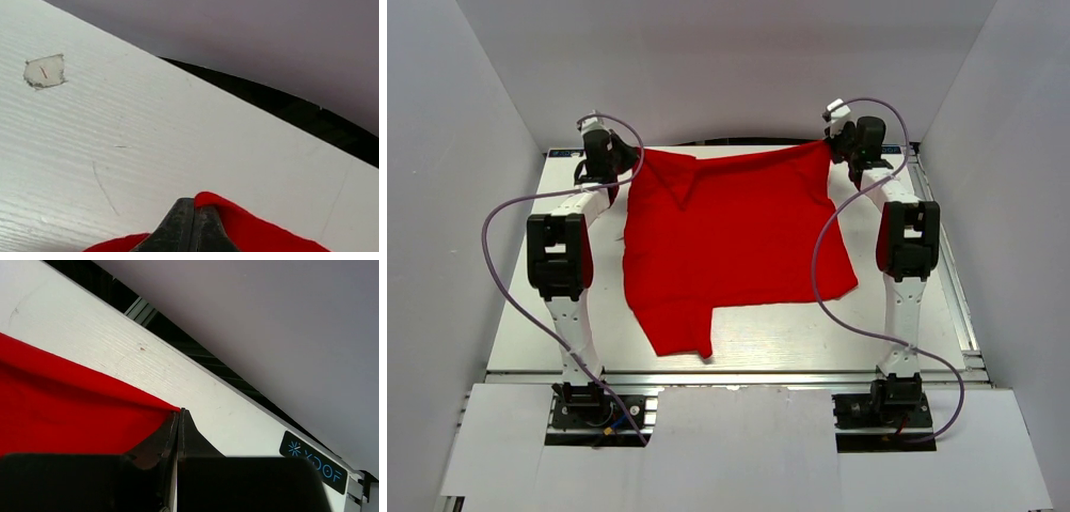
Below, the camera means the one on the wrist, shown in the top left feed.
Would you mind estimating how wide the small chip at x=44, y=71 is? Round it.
About 1 inch.
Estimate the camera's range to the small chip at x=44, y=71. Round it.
About 11 inches.
